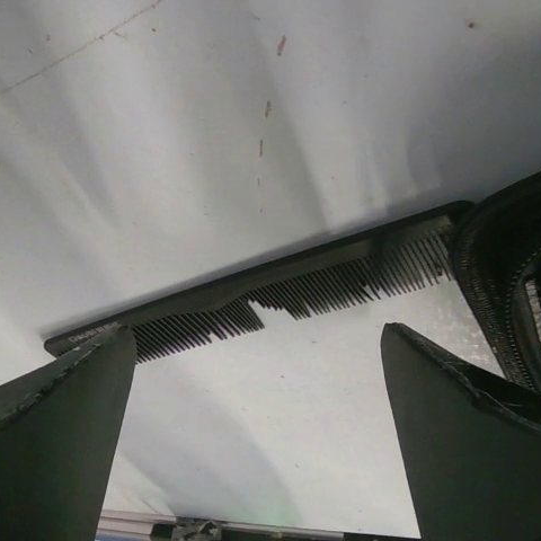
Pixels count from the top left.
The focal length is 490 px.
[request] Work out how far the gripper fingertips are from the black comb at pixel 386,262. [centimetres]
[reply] About 4.5 cm
